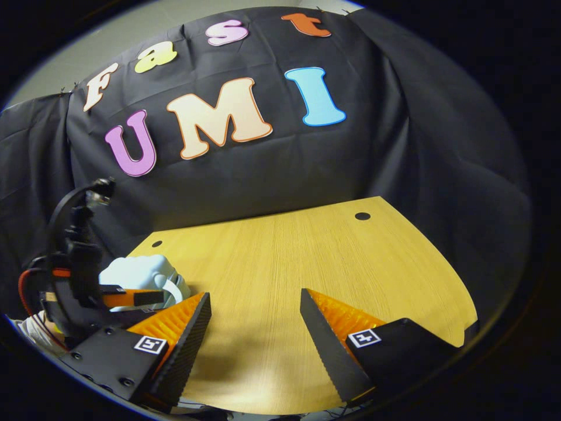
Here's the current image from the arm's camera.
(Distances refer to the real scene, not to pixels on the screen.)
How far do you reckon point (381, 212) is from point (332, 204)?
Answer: ~8.6 inches.
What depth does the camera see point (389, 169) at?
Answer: ~30.6 inches.
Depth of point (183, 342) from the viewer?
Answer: ~2.6 inches.
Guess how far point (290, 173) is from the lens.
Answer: ~28.7 inches.
